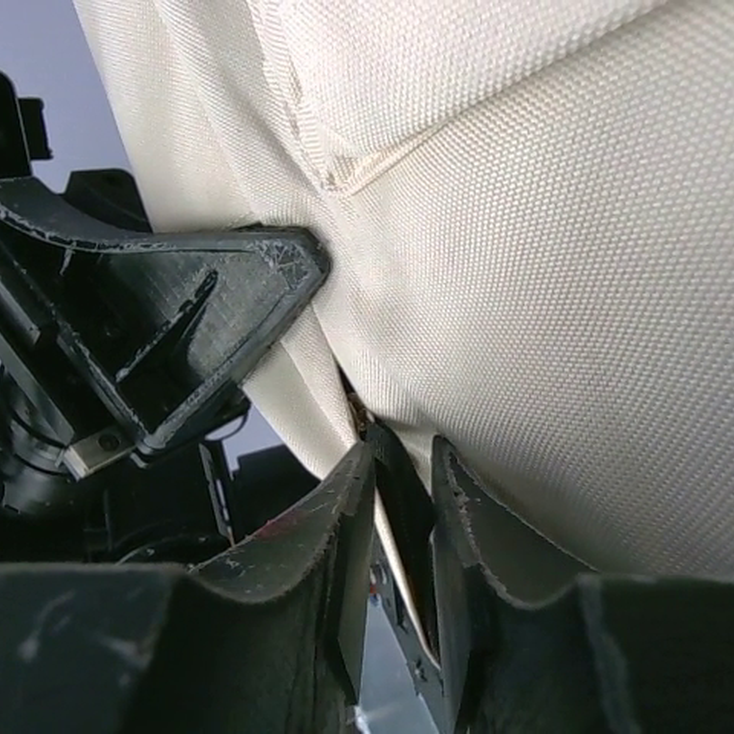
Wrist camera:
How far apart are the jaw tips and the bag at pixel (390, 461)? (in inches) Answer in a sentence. The distance from the fingertips to the bag at pixel (390, 461) is 0.3 inches.
